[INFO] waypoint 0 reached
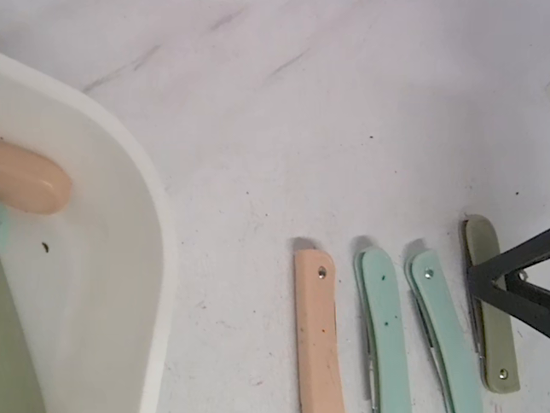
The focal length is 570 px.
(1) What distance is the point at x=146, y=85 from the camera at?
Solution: Roughly 25.7 cm
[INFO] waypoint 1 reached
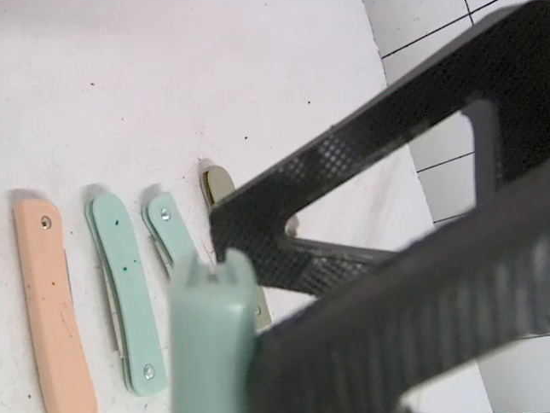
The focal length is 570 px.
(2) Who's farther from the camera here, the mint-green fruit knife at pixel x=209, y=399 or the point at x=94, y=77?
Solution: The point at x=94, y=77
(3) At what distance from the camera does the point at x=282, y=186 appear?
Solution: Roughly 11.8 cm
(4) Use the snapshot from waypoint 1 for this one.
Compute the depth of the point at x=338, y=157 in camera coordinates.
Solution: Roughly 11.9 cm
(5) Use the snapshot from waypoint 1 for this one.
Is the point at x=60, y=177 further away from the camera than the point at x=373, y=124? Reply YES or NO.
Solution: YES
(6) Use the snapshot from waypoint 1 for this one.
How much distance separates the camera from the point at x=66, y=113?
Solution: Roughly 28.6 cm
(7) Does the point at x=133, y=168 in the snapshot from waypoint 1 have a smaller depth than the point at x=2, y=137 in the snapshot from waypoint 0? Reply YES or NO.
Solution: NO
